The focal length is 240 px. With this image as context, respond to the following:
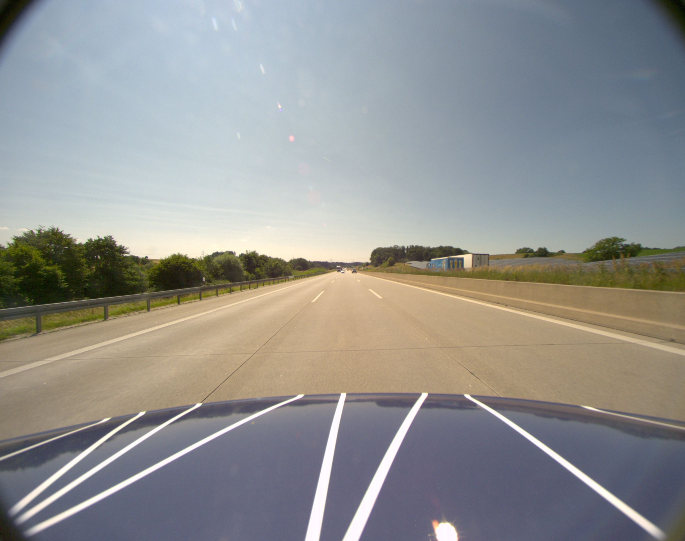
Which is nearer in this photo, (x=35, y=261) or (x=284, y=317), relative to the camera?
(x=284, y=317)

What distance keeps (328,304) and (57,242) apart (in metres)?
47.4

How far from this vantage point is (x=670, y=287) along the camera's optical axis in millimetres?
5413

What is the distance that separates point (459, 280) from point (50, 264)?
5056cm

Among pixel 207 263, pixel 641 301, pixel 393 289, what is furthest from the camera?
pixel 207 263

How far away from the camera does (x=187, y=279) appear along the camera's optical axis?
46.2 metres

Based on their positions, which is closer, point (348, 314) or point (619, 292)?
point (619, 292)

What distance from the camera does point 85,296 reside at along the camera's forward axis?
36.5m

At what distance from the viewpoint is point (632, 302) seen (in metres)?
5.14

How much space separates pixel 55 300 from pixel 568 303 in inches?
1950

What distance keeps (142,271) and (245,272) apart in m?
23.3

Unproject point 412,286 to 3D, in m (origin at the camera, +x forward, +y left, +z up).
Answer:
(20.71, -5.92, -1.13)

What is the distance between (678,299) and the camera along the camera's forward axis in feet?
14.9

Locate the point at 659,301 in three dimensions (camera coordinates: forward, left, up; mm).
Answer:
(4721, -6200, -556)

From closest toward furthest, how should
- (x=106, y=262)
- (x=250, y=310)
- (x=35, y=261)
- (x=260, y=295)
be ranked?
(x=250, y=310)
(x=260, y=295)
(x=35, y=261)
(x=106, y=262)

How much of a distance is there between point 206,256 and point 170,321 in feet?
183

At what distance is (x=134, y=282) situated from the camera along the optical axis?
43.6 meters

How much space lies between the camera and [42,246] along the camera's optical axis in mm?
33706

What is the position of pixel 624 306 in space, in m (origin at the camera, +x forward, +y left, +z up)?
(5.28, -6.17, -0.73)

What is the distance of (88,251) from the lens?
39.8 metres

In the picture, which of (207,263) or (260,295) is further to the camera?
(207,263)

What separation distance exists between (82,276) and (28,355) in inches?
1776

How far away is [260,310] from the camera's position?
10621mm
